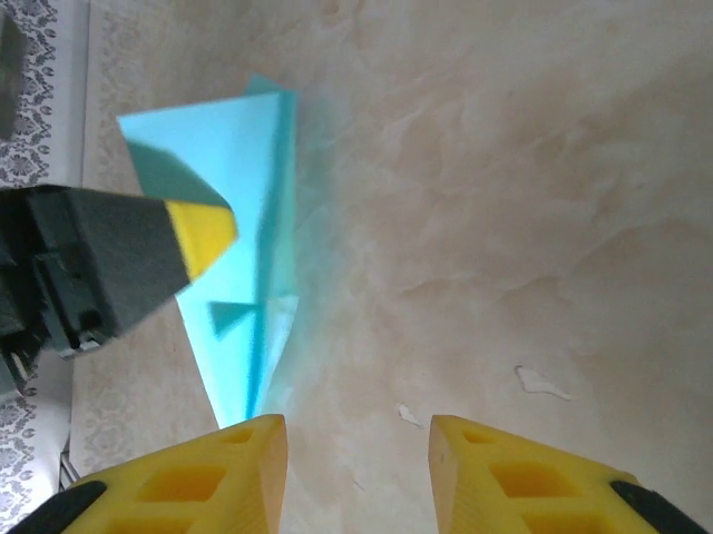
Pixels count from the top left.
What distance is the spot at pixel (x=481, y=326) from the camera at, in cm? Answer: About 14.0 centimeters.
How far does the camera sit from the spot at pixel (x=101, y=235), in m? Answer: 0.159 meters from the camera.
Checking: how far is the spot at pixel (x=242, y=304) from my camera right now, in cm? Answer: Approximately 21.2 centimeters.
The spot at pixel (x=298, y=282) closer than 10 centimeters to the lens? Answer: No.
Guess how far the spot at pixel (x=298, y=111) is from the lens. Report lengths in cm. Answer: Roughly 22.3 centimeters from the viewpoint.
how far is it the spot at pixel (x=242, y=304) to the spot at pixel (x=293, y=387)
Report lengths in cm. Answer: Roughly 4.8 centimeters in a straight line.
